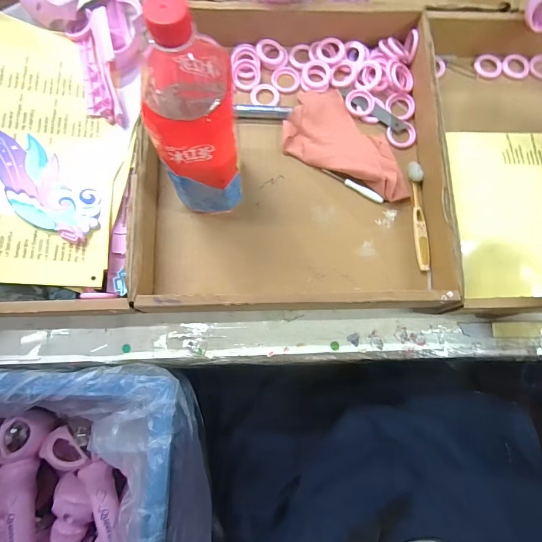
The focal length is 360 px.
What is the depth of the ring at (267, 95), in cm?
46.4
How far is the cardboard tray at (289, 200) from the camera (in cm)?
42.3
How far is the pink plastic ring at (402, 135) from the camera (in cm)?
46.1
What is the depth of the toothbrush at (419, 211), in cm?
43.9
